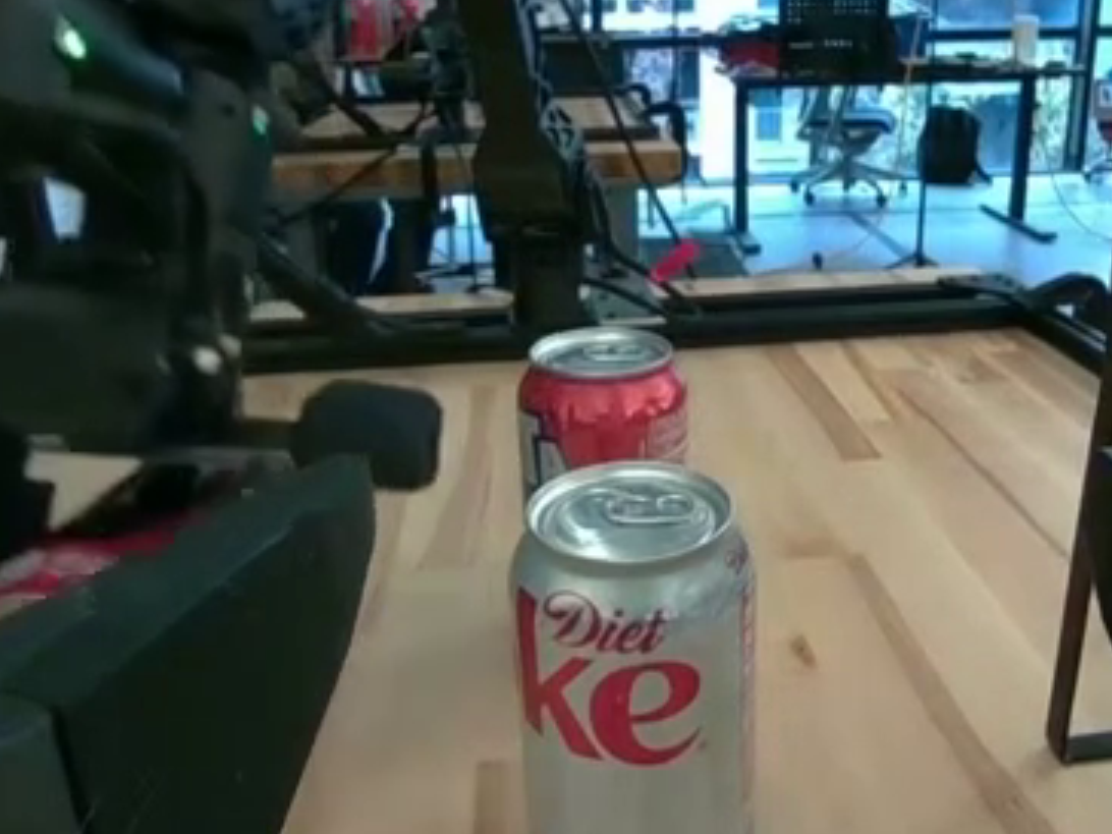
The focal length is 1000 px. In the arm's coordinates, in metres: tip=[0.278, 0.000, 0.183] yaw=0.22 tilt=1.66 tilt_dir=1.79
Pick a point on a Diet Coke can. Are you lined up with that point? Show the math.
Diet Coke can: at (633, 557)
Spot straight below the gripper: below the picture
Gap right in the picture ≈ -0.018 m
Gap up in the picture ≈ 0.112 m
Picture right, in the arm's axes = (cos(yaw), sin(yaw)) = (cos(0.22), sin(0.22)) = (0.976, 0.218)
Picture up, in the arm's axes = (-sin(yaw), cos(yaw)) = (-0.218, 0.976)
Move = gap right * picture right + gap up * picture up = -0.018 * (0.976, 0.218) + 0.112 * (-0.218, 0.976) = (-0.042, 0.105) m
New position = tip + move = (0.278, 0.000) + (-0.042, 0.105) = (0.236, 0.105) m
Length of the move = sqrt((-0.042)^2 + 0.105^2) = 0.113 m
Lined up (within 0.02 m)? 0.113 >= 0.02, so no
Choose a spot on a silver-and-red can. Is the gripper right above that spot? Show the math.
Silver-and-red can: at (606, 413)
Spot straight below the gripper: below the picture
Gap right in the picture ≈ -0.030 m
Gap up in the picture ≈ 0.235 m
Picture right, in the arm's axes = (cos(yaw), sin(yaw)) = (cos(0.22), sin(0.22)) = (0.976, 0.218)
Picture up, in the arm's axes = (-sin(yaw), cos(yaw)) = (-0.218, 0.976)
Move = gap right * picture right + gap up * picture up = -0.030 * (0.976, 0.218) + 0.235 * (-0.218, 0.976) = (-0.081, 0.223) m
New position = tip + move = (0.278, 0.000) + (-0.081, 0.223) = (0.197, 0.223) m
Length of the move = sqrt((-0.081)^2 + 0.223^2) = 0.237 m
Lined up (within 0.02 m)? 0.237 >= 0.02, so no
